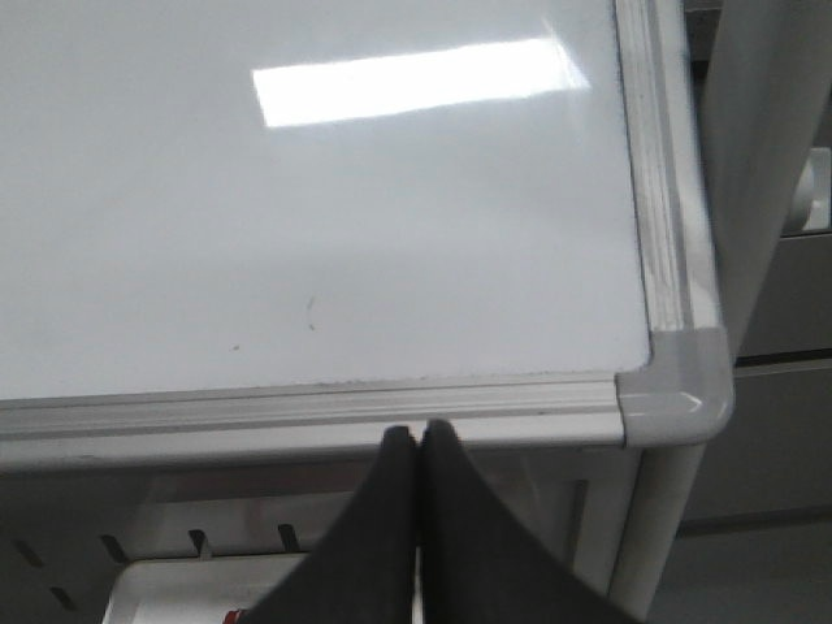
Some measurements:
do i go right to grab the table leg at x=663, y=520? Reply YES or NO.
YES
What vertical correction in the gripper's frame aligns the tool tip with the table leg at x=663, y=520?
9.9cm down
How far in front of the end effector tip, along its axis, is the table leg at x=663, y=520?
10.5cm
